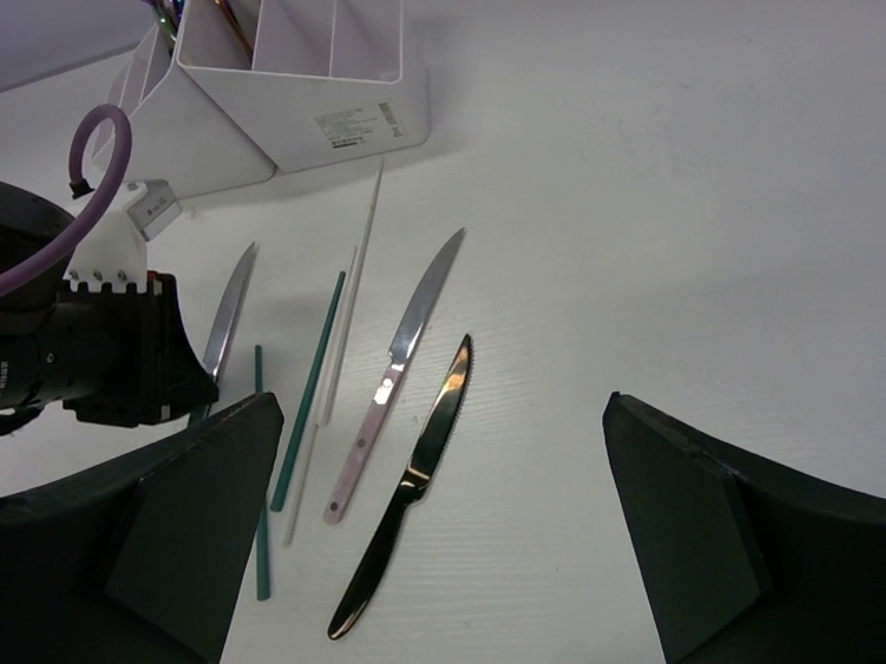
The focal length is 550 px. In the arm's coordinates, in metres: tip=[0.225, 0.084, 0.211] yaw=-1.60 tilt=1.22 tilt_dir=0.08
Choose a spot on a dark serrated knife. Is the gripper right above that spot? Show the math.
Dark serrated knife: at (440, 421)
Where the gripper would land: (538, 475)
Offset right in the picture ≈ -0.063 m
Offset up in the picture ≈ 0.037 m
Picture right, in the arm's axes = (cos(yaw), sin(yaw)) = (cos(-1.60), sin(-1.60)) = (-0.029, -1.000)
Picture up, in the arm's axes = (-sin(yaw), cos(yaw)) = (1.000, -0.029)
Move = offset right × picture right + offset up × picture up = -0.063 × (-0.029, -1.000) + 0.037 × (1.000, -0.029) = (0.039, 0.062) m
Goal = tip + move = (0.225, 0.084) + (0.039, 0.062) = (0.264, 0.146) m
Distance to move = √(0.039² + 0.062²) = 0.073 m
Lined up (within 0.02 m)? 0.073 ≥ 0.02, so no
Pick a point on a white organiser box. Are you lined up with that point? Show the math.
White organiser box: at (330, 90)
Where the gripper would land: (538, 475)
Offset right in the picture ≈ -0.126 m
Offset up in the picture ≈ 0.270 m
Picture right, in the arm's axes = (cos(yaw), sin(yaw)) = (cos(-1.60), sin(-1.60)) = (-0.029, -1.000)
Picture up, in the arm's axes = (-sin(yaw), cos(yaw)) = (1.000, -0.029)
Move = offset right × picture right + offset up × picture up = -0.126 × (-0.029, -1.000) + 0.270 × (1.000, -0.029) = (0.274, 0.118) m
Goal = tip + move = (0.225, 0.084) + (0.274, 0.118) = (0.499, 0.202) m
Distance to move = √(0.274² + 0.118²) = 0.298 m
Lined up (within 0.02 m)? 0.298 ≥ 0.02, so no
